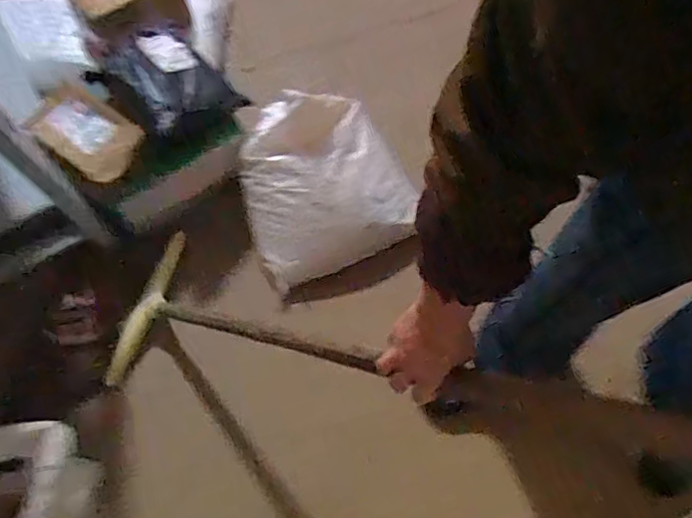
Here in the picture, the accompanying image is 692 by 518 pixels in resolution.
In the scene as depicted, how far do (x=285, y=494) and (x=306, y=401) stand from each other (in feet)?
0.69

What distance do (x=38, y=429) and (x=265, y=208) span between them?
22.83 inches

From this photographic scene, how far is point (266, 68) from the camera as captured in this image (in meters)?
1.48

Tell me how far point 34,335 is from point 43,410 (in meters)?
0.17

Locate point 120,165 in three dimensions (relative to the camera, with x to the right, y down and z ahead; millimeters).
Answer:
(-444, -183, 1121)

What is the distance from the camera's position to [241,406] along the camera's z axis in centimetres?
115.7

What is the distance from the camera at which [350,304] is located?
50.24 inches

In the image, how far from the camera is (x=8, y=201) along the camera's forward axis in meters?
1.05

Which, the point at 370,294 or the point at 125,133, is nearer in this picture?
the point at 125,133

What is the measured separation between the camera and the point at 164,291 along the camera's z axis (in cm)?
121.9

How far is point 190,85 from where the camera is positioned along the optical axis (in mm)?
1165

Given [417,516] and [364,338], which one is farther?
[364,338]

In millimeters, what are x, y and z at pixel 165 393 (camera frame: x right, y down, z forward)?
(-385, 287, 1215)

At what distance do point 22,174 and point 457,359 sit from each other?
84.2 cm

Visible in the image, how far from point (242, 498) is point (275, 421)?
239 mm

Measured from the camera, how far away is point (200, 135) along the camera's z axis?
118.8cm

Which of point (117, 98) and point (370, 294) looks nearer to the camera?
point (117, 98)

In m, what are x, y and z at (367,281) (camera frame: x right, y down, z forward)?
(0.048, 0.050, 1.270)

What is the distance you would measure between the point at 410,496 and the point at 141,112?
953 mm

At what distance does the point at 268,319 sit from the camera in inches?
48.52

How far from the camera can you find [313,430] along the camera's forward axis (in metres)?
1.18
